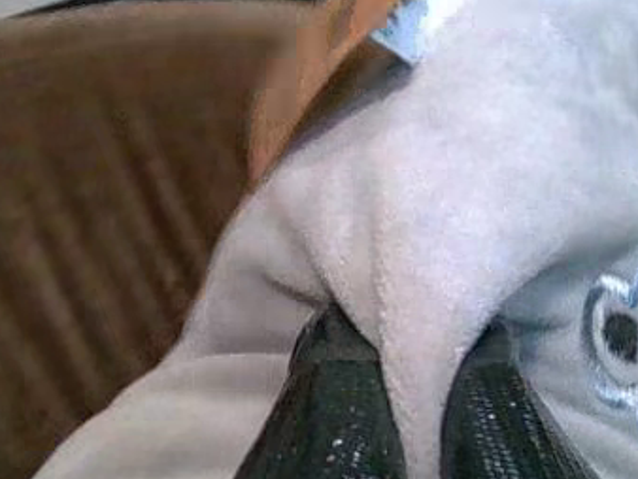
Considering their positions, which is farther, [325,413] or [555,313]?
[555,313]

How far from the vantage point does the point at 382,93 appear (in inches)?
4.85

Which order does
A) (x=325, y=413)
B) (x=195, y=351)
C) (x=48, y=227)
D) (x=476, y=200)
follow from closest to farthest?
(x=325, y=413), (x=476, y=200), (x=195, y=351), (x=48, y=227)

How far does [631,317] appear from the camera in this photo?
4.54 inches

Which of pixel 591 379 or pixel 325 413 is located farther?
pixel 591 379

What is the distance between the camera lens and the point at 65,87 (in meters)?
0.566

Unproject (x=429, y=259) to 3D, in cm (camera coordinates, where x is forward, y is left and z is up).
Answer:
(8.4, -1.2, -0.2)

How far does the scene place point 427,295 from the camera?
81mm

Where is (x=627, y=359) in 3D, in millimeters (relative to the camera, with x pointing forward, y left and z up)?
(114, -46, -18)

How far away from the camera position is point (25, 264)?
21.22 inches

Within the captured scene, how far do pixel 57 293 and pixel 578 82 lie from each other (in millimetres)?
483

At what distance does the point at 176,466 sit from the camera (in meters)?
0.115

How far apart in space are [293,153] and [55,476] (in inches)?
2.57

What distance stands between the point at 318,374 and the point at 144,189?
0.512 metres

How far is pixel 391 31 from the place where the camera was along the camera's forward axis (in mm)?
126

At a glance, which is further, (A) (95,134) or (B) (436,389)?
(A) (95,134)

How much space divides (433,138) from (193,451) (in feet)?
0.191

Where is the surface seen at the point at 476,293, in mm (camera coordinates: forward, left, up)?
(82, -17, -6)

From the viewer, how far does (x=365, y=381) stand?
7.3 cm

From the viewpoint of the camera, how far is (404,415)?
73 millimetres

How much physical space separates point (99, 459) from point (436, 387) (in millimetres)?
71

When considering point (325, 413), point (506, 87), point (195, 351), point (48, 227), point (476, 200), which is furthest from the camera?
point (48, 227)

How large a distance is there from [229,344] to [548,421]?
0.242 ft
